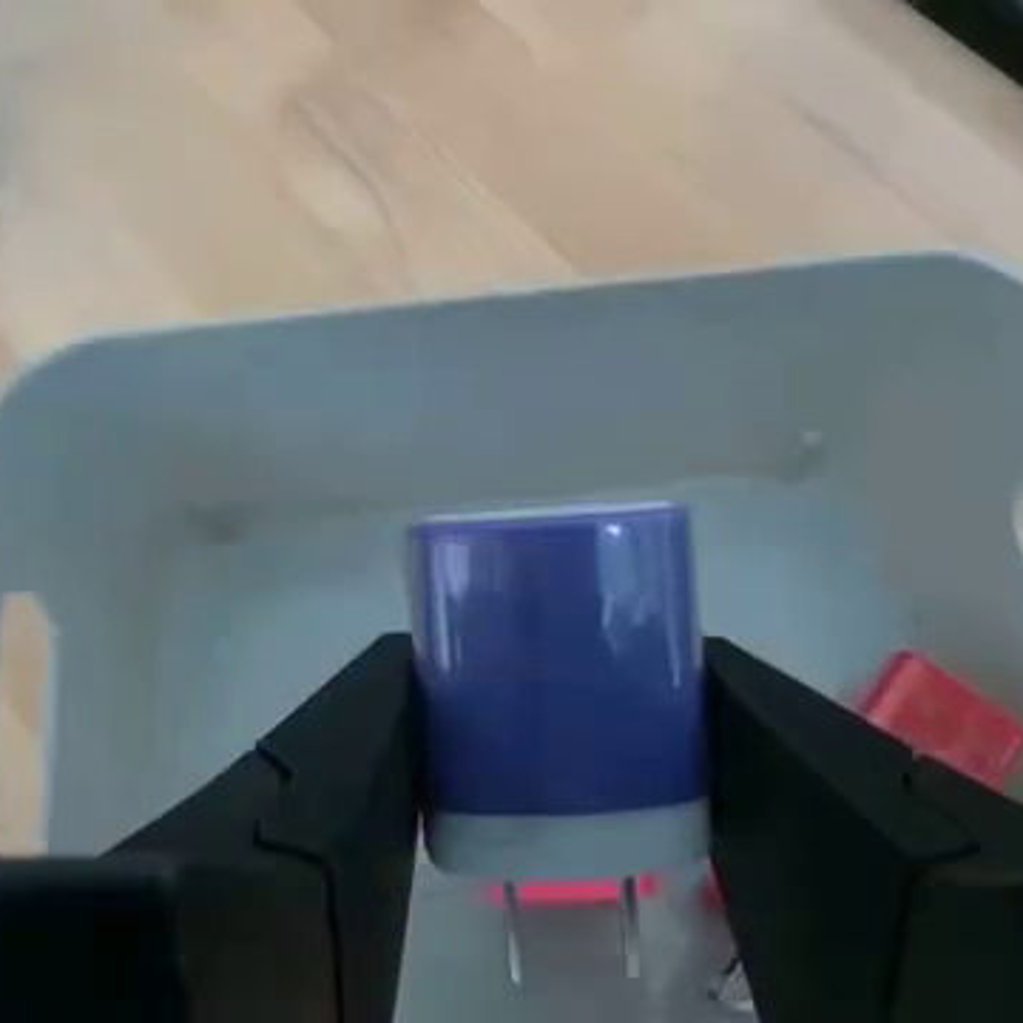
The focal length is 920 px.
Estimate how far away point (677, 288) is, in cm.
16.7
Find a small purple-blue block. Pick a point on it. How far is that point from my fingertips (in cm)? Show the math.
Where the fingertips would meet: pixel (550, 674), depth ≈ 10.9 cm
Small purple-blue block: pixel (558, 677), depth ≈ 8.5 cm
Forward = object depth - fingertip depth = 8.5 - 10.9 = -2.4 cm
Right of the fingertips ≈ -0.2 cm
Down from the fingertips ≈ -0.4 cm
Distance = √(forward² + right² + down²) = √((-2.4)² + (-0.2)² + (-0.4)²) = 2.4 cm
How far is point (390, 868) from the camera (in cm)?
8.0
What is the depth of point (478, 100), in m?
0.294
